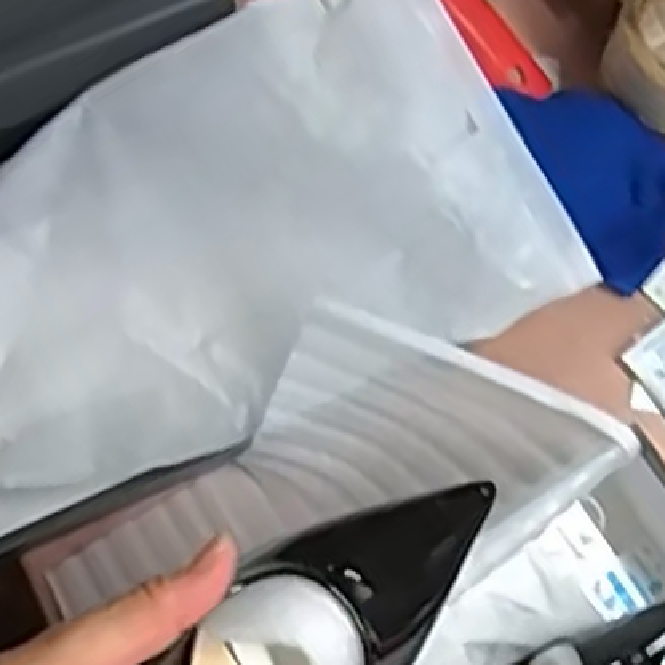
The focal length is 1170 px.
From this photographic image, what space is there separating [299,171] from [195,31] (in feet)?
0.305

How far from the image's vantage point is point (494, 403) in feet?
1.715

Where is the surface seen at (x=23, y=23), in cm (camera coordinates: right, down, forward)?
(-14.6, -14.7, 55.9)

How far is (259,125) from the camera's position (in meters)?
0.548

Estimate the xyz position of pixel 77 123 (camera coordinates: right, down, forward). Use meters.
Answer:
(-0.124, -0.102, 0.576)

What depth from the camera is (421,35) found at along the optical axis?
22.69 inches

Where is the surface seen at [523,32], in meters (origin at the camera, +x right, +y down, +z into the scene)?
(0.110, -0.173, 0.668)

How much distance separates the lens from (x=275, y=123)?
54.8 cm

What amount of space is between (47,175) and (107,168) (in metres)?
0.034

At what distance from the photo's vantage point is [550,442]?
519 millimetres

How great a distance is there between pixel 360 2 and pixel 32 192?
18.8 centimetres

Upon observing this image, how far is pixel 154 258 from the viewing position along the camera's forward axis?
1.924 ft

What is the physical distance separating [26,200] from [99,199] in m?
0.039

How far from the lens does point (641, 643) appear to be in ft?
1.654

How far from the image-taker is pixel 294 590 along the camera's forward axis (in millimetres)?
394

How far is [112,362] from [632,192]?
283 millimetres

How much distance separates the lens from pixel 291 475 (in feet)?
1.893

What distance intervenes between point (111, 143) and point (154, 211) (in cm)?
3.9
